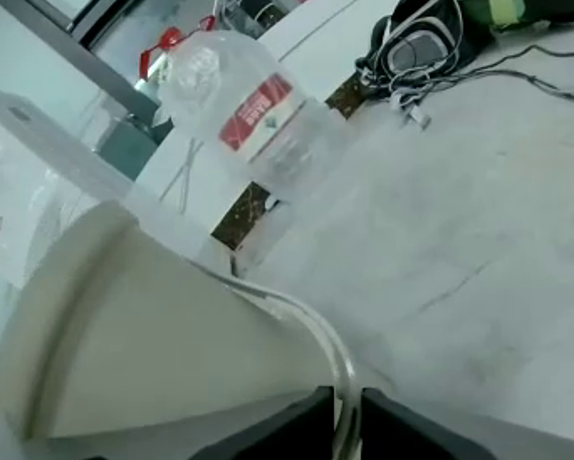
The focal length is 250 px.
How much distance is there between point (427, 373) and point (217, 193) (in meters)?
0.770

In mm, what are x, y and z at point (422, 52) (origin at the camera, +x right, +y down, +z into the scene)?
(276, -409, 465)

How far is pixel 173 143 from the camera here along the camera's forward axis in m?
0.762

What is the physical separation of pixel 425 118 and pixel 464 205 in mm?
268

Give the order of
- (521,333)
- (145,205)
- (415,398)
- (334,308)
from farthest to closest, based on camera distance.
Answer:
(145,205)
(334,308)
(415,398)
(521,333)

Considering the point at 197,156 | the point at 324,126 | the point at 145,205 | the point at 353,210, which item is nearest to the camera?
the point at 353,210

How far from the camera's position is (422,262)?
9.22 inches

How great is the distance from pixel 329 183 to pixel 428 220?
0.331 m

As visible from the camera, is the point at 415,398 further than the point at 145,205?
No

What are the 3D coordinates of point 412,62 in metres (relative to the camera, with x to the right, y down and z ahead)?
(0.268, -0.402, 0.501)

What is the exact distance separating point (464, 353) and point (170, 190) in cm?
84.1

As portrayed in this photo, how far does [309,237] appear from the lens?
48.0cm

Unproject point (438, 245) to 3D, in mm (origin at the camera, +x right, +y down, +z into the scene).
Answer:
(154, 14, 229)

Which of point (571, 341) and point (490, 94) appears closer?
point (571, 341)

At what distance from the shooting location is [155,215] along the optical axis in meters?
0.660

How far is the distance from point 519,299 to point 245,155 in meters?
0.583

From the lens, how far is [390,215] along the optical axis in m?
0.326

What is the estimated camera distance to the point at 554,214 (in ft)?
0.466

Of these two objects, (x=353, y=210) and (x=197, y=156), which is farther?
(x=197, y=156)

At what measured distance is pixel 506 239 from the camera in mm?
171

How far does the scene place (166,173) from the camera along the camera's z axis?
78.0cm

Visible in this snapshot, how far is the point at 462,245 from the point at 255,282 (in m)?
0.439

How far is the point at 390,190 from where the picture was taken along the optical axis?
1.195 feet
